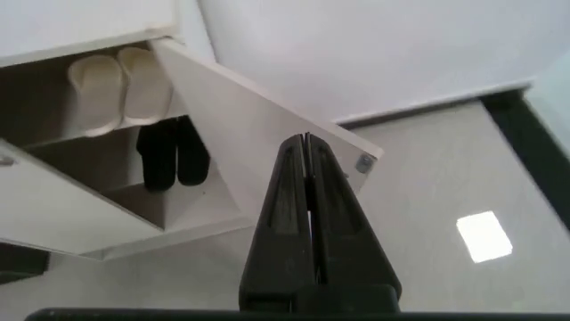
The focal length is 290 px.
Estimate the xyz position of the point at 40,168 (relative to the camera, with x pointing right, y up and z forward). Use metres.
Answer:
(-0.376, -0.015, 0.456)

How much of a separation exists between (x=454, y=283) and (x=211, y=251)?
78.9 centimetres

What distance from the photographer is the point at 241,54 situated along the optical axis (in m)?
0.663

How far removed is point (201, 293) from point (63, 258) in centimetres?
49.9

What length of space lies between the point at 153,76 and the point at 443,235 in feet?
3.221

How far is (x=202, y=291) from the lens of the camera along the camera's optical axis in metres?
0.936

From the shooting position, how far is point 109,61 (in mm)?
564

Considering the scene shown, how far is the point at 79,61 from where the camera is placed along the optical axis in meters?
0.559

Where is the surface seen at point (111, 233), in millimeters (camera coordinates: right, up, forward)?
(-471, -205, 810)

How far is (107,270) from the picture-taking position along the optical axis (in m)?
0.971

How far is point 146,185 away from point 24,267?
2.040ft

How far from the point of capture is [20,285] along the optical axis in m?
0.970

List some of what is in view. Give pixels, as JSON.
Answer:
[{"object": "open door", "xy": [267, 125]}]

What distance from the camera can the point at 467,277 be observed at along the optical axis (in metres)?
0.925

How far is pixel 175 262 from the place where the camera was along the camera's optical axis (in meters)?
0.971
